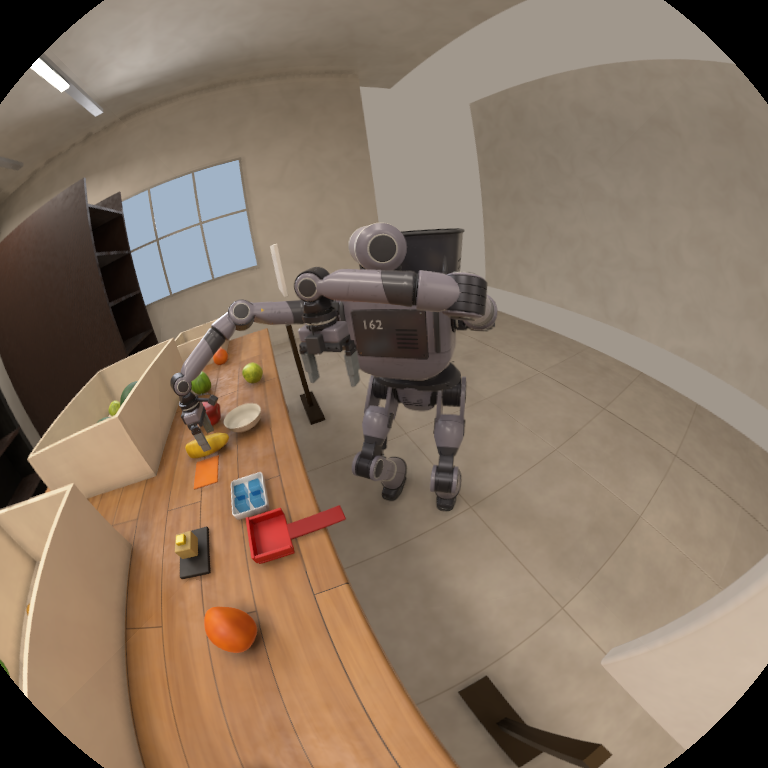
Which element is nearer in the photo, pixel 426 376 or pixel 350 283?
pixel 350 283

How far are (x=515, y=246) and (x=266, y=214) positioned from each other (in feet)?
12.931

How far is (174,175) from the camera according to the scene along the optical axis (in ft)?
6.943

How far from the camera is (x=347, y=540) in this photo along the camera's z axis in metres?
1.243

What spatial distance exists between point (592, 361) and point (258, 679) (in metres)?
3.209

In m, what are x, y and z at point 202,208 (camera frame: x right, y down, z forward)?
(-2.170, -2.099, 2.490)

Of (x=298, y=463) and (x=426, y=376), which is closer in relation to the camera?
(x=298, y=463)

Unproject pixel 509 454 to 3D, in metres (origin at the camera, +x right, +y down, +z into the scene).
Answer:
(0.758, 0.426, 1.582)

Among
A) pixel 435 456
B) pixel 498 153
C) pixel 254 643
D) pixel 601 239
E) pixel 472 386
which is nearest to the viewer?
pixel 254 643

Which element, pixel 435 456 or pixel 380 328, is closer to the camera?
pixel 380 328

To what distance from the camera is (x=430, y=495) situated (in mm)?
1427

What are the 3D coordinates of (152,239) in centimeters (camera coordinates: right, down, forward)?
(-279.9, -174.7, 234.7)

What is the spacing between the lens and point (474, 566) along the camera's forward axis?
3.412 feet

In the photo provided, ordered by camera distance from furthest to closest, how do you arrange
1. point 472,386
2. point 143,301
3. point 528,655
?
point 143,301
point 472,386
point 528,655

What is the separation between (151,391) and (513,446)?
1.938 meters

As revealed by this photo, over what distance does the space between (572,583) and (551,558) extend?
0.167 meters

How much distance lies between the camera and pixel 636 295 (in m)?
2.548

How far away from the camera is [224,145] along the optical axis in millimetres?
2217

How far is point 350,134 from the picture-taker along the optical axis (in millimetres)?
2766

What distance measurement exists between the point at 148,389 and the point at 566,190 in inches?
193.18

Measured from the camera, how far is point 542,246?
12.100ft

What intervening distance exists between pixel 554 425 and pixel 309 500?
5.655 ft

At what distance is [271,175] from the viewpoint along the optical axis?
267.4 cm
